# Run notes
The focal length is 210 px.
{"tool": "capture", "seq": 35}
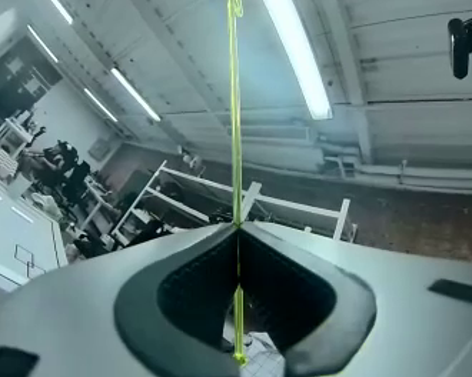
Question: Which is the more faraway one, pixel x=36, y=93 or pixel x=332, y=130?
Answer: That would be pixel x=36, y=93.

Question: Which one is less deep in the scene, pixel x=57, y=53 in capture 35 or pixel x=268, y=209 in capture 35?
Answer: Pixel x=268, y=209 in capture 35.

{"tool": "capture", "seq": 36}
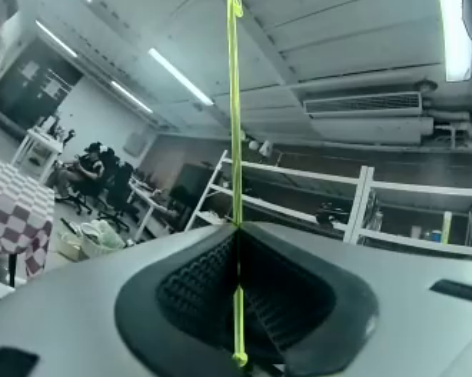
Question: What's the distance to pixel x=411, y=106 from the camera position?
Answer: It's 1.61 meters away.

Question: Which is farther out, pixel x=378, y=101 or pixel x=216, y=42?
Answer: Pixel x=216, y=42 sits farther back.

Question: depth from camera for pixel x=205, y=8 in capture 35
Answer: About 1.60 meters from the camera.

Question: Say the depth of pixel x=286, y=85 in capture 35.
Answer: 2.09 meters or so.

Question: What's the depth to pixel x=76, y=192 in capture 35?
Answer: Looks like 4.20 meters.

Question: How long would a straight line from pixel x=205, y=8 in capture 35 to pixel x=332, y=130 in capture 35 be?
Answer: That's roughly 1.99 meters.

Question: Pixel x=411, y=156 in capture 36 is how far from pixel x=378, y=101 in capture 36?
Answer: They're about 0.86 meters apart.

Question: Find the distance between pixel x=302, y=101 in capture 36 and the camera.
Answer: That's 2.47 meters.

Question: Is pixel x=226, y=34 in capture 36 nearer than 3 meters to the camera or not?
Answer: yes

